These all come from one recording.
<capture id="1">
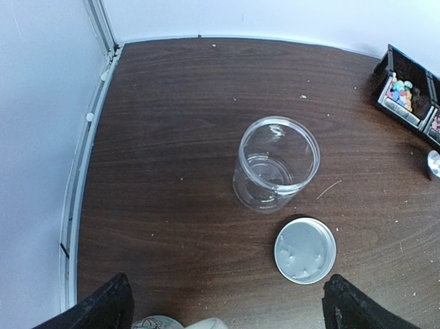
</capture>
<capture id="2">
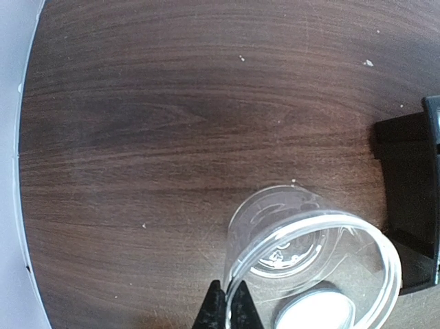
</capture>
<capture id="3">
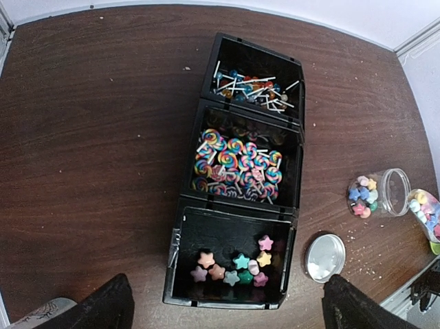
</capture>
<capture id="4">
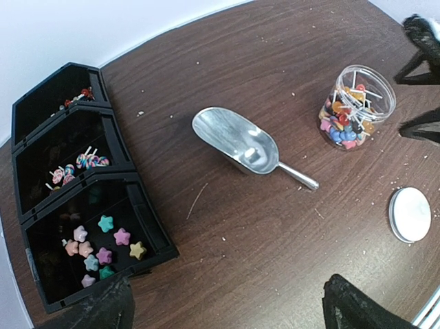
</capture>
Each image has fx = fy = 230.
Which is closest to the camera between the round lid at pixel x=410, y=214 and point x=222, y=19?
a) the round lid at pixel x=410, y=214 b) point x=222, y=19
a)
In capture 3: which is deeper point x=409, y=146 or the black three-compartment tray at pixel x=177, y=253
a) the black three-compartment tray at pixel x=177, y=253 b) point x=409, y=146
b)
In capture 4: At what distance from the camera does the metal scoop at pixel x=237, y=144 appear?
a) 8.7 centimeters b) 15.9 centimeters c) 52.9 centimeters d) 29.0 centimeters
d)
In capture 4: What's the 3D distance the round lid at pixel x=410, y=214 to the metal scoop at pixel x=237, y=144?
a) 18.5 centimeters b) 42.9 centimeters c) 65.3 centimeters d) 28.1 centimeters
d)
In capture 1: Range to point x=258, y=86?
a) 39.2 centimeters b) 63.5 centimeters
a)
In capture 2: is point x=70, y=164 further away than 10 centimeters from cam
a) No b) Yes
b)
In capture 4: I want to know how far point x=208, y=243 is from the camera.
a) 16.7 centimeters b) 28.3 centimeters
b)
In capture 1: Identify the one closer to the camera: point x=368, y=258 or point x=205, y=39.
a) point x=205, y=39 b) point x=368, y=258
b)
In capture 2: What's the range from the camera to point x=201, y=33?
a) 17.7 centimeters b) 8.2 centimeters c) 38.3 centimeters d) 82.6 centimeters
a)
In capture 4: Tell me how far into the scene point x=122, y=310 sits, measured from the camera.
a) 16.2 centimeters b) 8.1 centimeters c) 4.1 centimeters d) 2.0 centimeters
b)
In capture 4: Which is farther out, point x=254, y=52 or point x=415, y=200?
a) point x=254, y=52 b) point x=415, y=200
a)
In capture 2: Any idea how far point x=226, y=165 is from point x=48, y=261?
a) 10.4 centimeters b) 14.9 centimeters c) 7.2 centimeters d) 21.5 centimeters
d)
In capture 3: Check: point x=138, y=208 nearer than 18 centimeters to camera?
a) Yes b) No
b)
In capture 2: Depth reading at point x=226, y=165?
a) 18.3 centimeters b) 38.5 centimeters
a)
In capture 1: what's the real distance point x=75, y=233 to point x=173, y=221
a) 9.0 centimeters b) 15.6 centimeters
b)
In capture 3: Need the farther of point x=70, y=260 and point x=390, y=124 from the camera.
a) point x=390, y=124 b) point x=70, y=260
a)
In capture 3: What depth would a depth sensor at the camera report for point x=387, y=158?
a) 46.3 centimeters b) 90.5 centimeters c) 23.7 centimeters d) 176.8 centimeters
a)
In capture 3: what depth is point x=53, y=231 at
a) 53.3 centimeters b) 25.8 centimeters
b)
